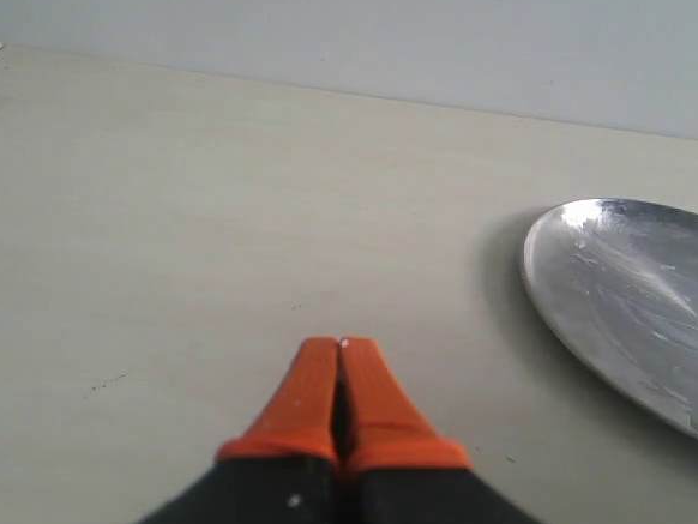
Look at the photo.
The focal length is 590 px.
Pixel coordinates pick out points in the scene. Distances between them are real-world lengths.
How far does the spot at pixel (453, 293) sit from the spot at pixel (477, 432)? Roughly 10.9 centimeters.
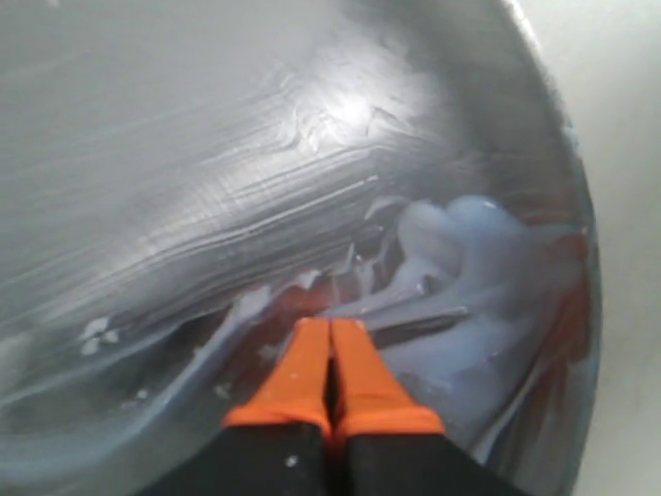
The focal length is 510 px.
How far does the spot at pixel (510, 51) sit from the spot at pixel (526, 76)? Roughly 0.7 centimeters.
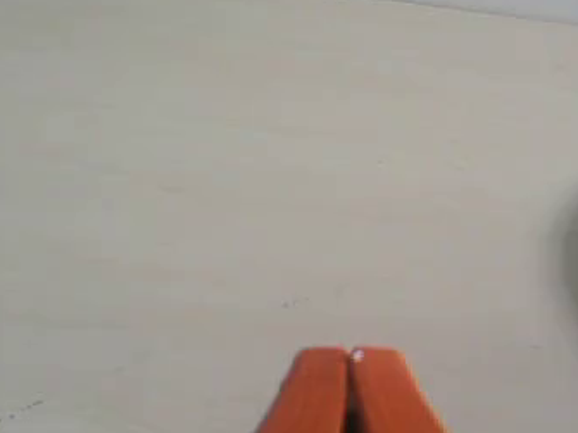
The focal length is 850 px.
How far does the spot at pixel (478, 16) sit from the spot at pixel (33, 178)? Roughly 37.1 centimeters.
